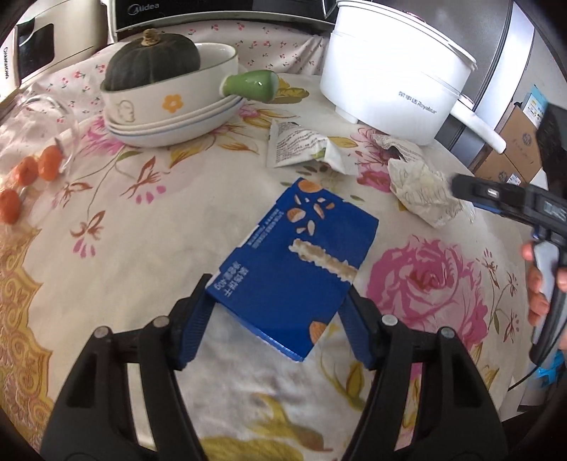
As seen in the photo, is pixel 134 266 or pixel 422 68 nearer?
pixel 134 266

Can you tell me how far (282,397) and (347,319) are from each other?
5.9cm

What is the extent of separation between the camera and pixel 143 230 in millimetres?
137

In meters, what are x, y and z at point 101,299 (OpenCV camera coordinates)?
(-0.113, 0.050, 0.103)

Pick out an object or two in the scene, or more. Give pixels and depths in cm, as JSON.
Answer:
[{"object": "green spoon handle", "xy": [251, 85], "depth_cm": 15.3}, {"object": "blue box", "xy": [297, 270], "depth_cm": 10.1}, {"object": "wad", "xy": [422, 191], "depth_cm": 15.5}, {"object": "flowered tablecloth", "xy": [142, 248], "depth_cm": 13.0}, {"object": "dark green squash", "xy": [152, 60], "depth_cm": 12.3}]

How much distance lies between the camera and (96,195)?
14.6cm

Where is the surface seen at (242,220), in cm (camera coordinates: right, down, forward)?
(-2.2, -0.2, 15.4)

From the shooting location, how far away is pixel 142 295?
0.368 feet

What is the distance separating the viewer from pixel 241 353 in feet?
0.344

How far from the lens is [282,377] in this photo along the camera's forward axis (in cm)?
10.0

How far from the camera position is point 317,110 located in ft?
0.890

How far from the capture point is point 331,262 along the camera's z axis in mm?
104

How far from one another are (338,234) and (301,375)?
83 millimetres

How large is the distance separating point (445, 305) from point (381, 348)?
12.4 cm

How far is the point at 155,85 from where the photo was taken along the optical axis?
12.5 cm

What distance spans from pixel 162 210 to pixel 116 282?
0.210 feet

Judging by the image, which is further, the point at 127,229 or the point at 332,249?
the point at 127,229

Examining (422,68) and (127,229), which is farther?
(422,68)
